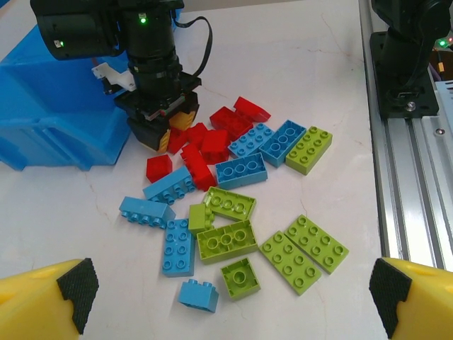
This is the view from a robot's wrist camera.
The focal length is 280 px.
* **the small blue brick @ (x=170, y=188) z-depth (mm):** 357
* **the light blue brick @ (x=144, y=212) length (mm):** 69
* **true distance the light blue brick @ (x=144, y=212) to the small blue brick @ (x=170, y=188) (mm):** 44
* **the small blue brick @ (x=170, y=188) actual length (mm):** 58
